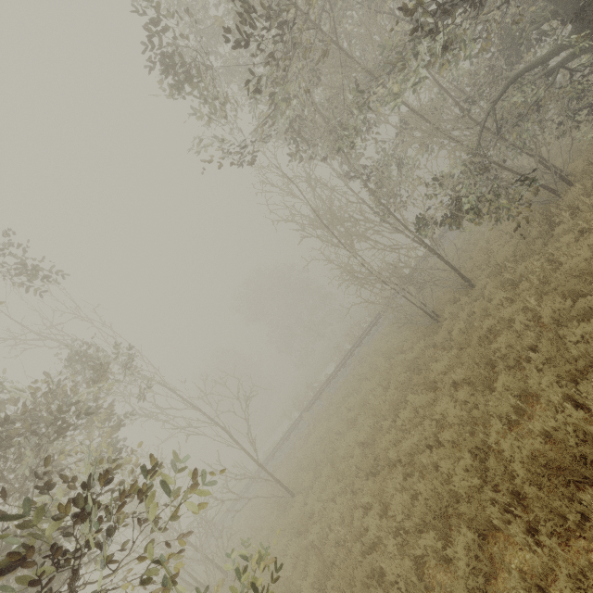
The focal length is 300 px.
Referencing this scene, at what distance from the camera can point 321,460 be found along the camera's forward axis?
554 inches

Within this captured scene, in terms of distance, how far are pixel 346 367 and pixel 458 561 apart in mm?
16987

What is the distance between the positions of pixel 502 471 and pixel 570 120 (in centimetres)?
1125

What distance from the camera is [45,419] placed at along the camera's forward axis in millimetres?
5125

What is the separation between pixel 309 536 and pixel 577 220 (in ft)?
39.5

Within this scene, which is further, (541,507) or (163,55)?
(163,55)

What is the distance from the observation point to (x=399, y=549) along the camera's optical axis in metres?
6.18

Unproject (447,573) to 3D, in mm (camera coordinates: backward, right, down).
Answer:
(-5082, 2597, 4741)

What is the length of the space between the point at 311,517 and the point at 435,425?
5622 mm

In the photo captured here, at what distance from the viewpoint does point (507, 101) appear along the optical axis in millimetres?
9742

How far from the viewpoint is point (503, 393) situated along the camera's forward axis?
252 inches

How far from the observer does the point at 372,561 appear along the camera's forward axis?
6.63m

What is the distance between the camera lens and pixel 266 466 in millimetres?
22562

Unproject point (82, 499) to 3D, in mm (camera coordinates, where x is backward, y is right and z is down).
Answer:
(-2502, -1802, 1716)

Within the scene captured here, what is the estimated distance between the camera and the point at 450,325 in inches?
409

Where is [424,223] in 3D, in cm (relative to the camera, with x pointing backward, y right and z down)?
(-1073, 464, -263)

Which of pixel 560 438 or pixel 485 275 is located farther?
pixel 485 275

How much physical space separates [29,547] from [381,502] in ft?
25.5

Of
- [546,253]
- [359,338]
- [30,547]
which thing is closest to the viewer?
[30,547]

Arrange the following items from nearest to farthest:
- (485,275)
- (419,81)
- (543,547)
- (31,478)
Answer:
(543,547)
(31,478)
(419,81)
(485,275)

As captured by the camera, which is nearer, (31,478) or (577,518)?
(577,518)

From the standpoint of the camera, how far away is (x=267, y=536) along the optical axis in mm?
13602

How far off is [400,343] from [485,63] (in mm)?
12311
